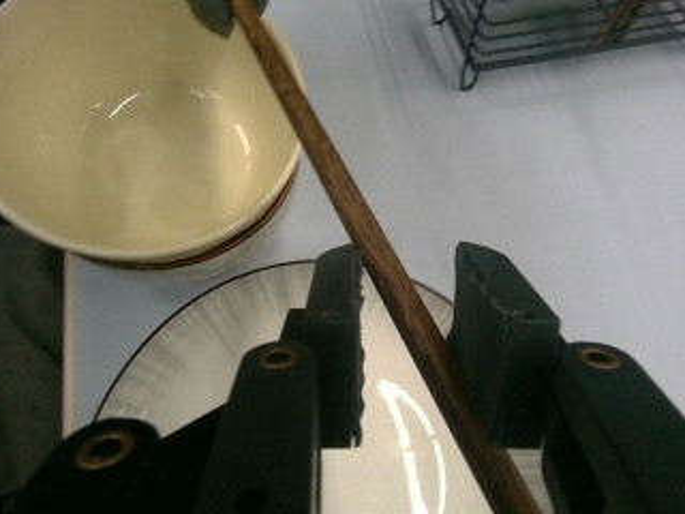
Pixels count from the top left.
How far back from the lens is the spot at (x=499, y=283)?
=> Somewhere near 8.2 cm.
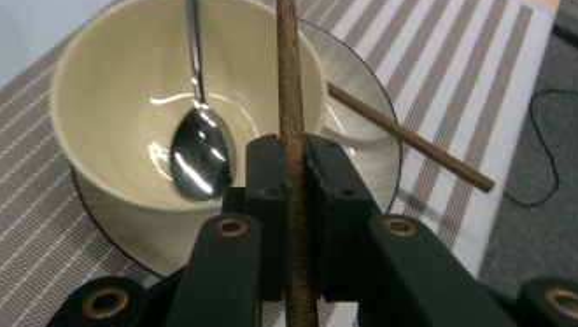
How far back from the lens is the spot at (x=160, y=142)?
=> Somewhere near 21.7 cm.
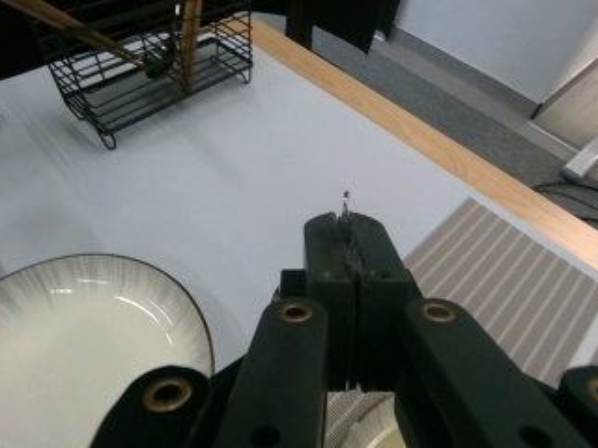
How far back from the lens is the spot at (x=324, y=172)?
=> Somewhere near 42.9 cm.
